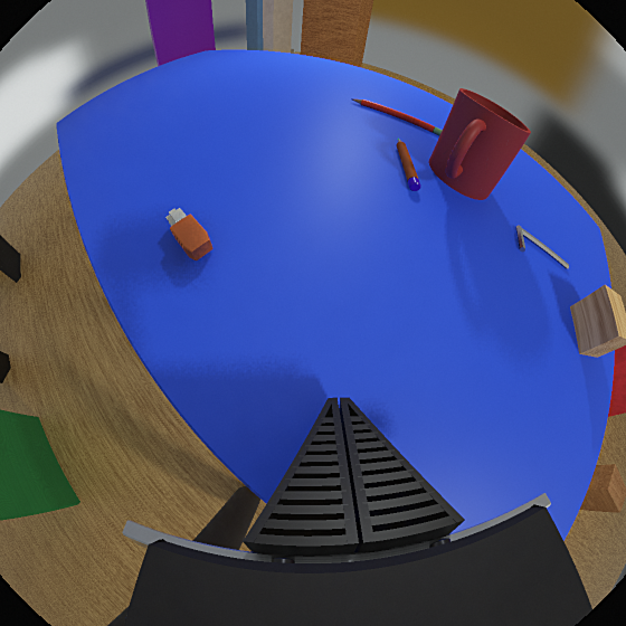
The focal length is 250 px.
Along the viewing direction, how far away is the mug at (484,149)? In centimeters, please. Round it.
The mug at (484,149) sits about 14 centimeters away.
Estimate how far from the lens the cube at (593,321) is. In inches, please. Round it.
Maybe 5 inches.
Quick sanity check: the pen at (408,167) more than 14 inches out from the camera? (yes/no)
No
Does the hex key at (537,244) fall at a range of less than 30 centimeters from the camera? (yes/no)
Yes
